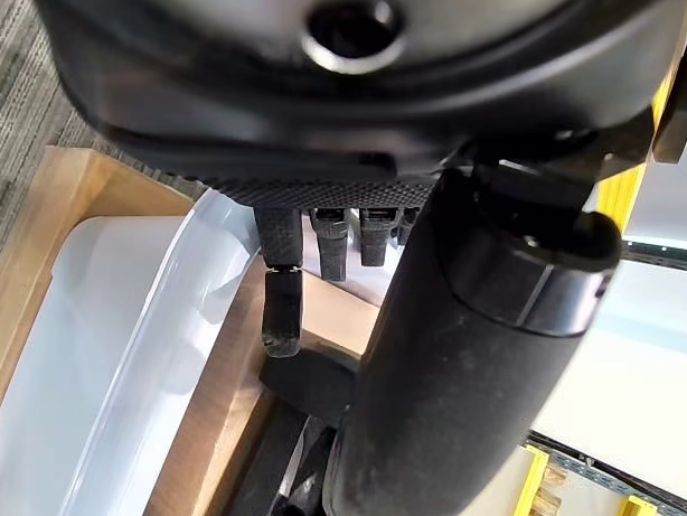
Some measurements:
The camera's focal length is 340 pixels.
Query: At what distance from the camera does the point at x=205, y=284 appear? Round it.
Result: 14 cm
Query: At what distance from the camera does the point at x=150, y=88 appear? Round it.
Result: 5 cm
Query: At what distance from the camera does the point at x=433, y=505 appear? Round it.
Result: 9 cm
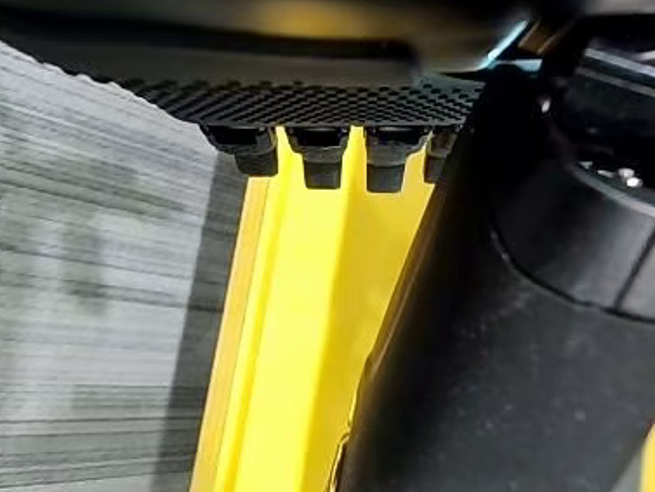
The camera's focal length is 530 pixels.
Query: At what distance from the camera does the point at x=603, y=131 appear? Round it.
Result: 6 cm
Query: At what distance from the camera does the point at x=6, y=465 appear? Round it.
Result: 56 cm
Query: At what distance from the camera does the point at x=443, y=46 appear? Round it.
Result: 6 cm
